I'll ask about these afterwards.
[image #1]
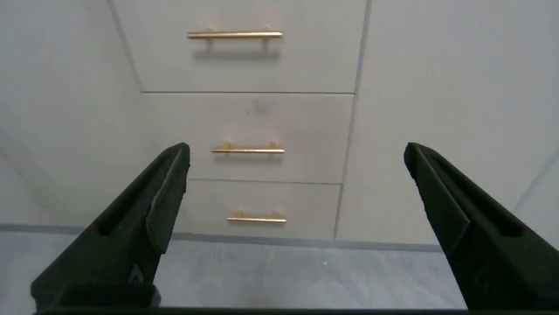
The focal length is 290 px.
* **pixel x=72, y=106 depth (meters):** 0.59
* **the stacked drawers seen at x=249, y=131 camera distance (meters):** 0.60
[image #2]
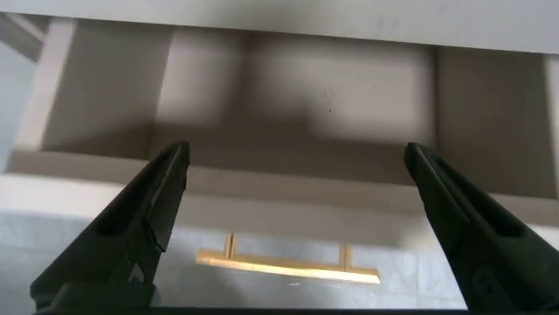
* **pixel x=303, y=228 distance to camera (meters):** 0.17
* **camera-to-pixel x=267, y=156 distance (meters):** 0.34
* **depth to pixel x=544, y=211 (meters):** 0.17
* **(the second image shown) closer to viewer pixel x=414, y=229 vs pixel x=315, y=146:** pixel x=414, y=229
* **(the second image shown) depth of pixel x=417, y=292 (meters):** 0.64
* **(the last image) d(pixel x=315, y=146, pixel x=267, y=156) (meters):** 0.06
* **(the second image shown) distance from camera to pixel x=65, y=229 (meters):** 0.68
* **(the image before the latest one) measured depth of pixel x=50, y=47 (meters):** 0.51
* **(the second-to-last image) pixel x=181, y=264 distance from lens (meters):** 0.84
